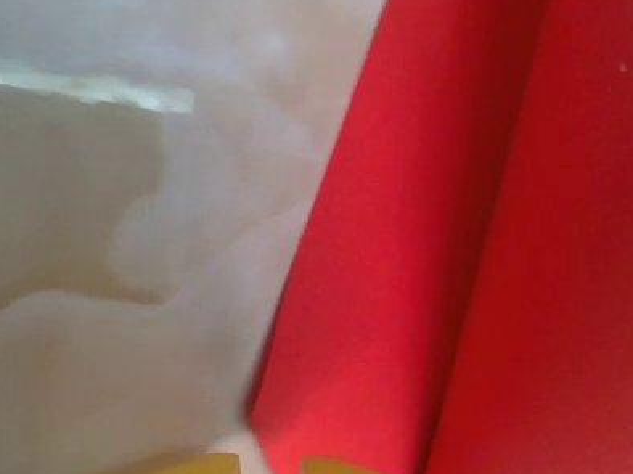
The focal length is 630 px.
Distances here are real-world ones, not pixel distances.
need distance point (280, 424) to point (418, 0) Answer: 0.069 meters.
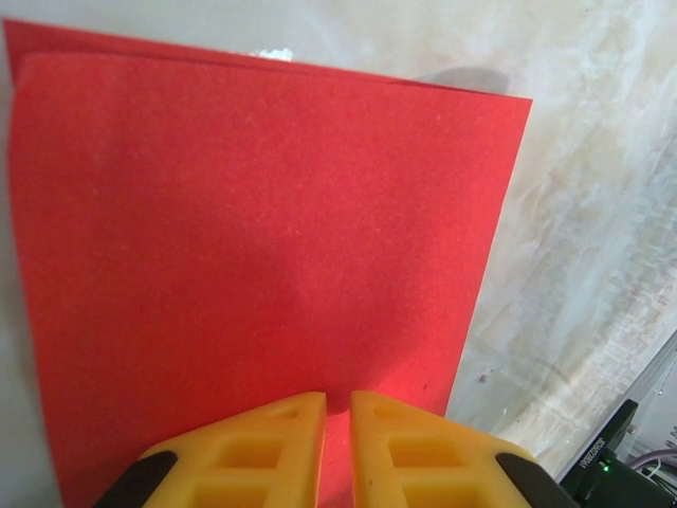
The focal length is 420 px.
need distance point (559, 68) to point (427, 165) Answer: 0.051 meters.
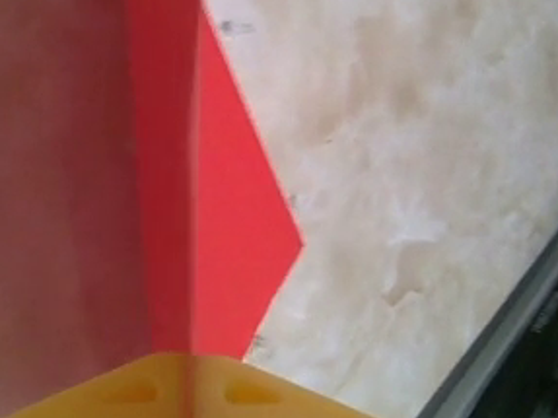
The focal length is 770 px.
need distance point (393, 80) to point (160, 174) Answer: 0.147 meters.
